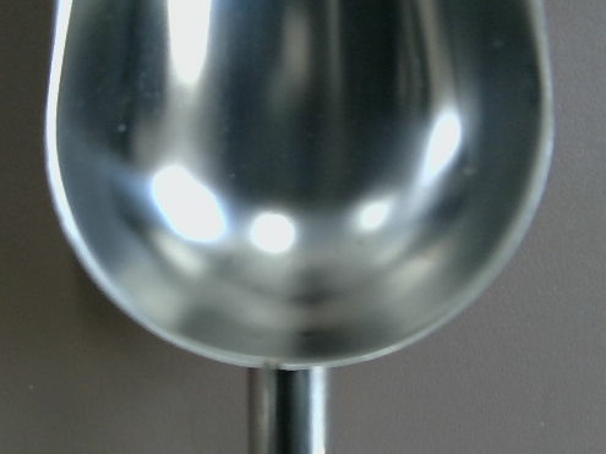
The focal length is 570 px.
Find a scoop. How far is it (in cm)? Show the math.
Pixel: (299, 162)
Endpoints: (85, 266), (501, 266)
Apparent span = 501 - 85 = 416 px
True span: about 9.5 cm
Distance from the camera = focal length * true span / apparent span = 570 * 9.5 / 416 = 13.0 cm
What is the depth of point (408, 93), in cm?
12.9
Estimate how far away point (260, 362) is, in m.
0.108
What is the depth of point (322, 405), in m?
0.109
